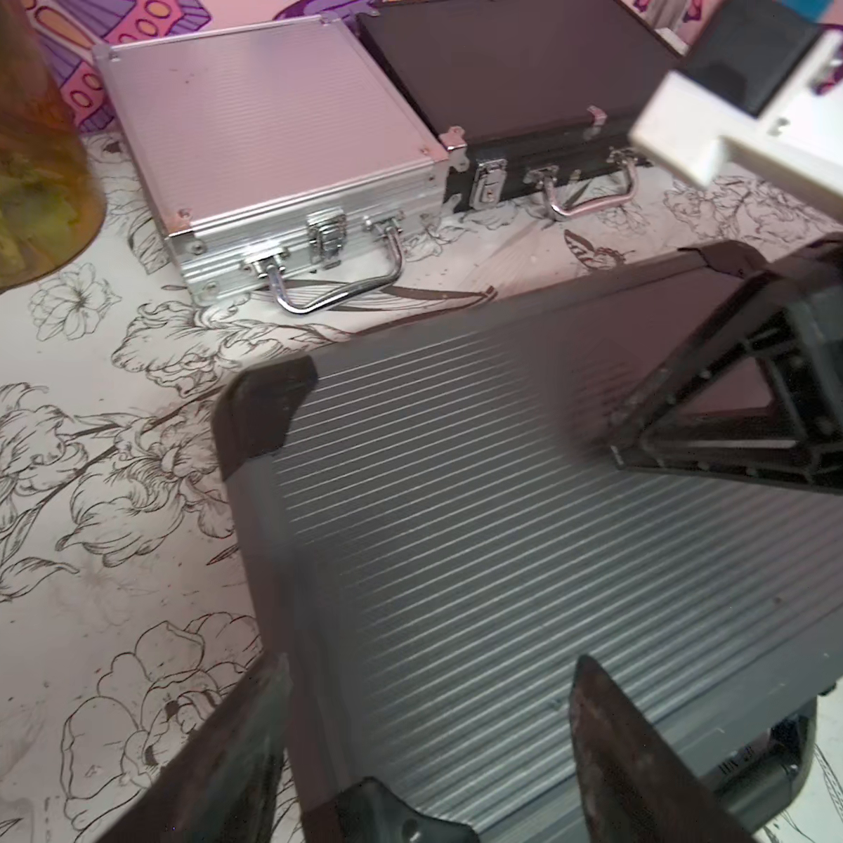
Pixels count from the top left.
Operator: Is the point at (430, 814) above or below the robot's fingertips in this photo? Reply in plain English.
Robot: The point at (430, 814) appears below the robot's fingertips in the photo.
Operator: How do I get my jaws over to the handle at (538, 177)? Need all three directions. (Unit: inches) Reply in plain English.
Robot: You'd move 3.8 inches to the right, 2.9 inches up and 15.7 inches forward.
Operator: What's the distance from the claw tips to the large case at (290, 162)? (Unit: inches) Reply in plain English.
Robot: About 13.2 inches from the large case at (290, 162).
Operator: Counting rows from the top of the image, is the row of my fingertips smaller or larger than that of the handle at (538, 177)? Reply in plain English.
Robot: The row number is larger for the fingertips.
